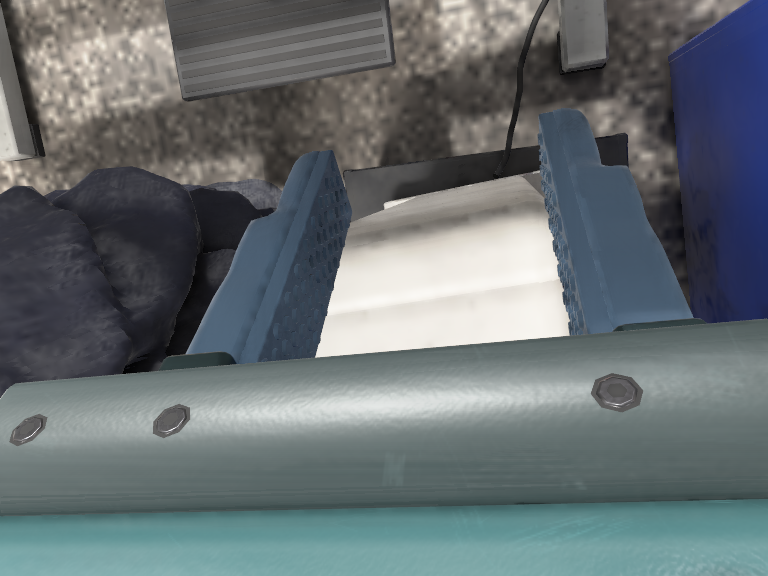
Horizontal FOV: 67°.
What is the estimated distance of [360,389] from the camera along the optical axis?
6.6 centimetres

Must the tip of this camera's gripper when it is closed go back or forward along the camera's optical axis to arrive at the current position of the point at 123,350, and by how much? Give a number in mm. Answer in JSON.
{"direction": "forward", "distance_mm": 346}

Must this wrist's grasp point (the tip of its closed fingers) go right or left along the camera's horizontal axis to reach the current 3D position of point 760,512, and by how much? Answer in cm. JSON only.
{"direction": "right", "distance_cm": 1.6}

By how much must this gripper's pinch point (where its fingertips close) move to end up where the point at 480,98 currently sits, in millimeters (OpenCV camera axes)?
(113, -217, 610)

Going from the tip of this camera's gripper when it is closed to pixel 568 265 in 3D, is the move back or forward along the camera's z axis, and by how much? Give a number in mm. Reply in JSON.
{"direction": "back", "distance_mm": 48}

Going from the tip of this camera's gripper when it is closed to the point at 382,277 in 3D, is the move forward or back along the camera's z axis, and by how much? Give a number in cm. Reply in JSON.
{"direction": "forward", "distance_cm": 6.3}

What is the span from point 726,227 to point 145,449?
0.65m

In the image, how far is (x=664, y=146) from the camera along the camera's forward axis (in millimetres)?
725

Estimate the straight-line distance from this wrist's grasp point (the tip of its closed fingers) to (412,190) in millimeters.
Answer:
489

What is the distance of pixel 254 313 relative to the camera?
102mm

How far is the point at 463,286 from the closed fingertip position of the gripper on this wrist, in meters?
0.07

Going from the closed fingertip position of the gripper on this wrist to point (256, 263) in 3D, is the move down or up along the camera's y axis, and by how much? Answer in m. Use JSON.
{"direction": "down", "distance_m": 0.026}

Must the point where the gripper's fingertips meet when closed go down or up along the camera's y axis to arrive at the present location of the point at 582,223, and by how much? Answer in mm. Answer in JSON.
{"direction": "down", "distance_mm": 20}

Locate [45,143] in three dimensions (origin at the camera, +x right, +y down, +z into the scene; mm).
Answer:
(-530, -226, 905)

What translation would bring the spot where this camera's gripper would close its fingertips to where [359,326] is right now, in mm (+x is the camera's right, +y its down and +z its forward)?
(-23, 46, 69)

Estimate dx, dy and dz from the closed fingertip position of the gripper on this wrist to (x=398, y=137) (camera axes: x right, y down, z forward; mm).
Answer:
(6, -175, 642)

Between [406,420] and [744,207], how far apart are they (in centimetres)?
58.3

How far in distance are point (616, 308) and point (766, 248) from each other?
51.2 centimetres

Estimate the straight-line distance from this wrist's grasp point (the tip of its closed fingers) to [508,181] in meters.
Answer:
0.33

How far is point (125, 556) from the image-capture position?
0.06 m
